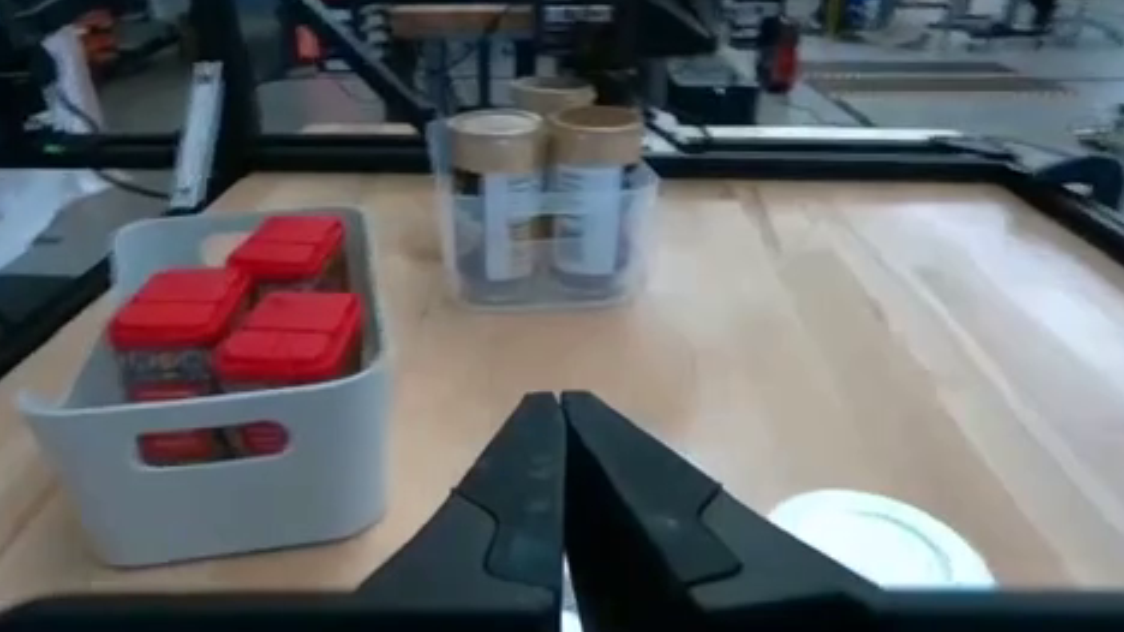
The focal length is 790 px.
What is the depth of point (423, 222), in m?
0.645
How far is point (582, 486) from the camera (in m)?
0.085
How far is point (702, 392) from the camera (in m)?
0.418
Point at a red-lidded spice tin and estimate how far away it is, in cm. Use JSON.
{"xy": [291, 255], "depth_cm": 38.2}
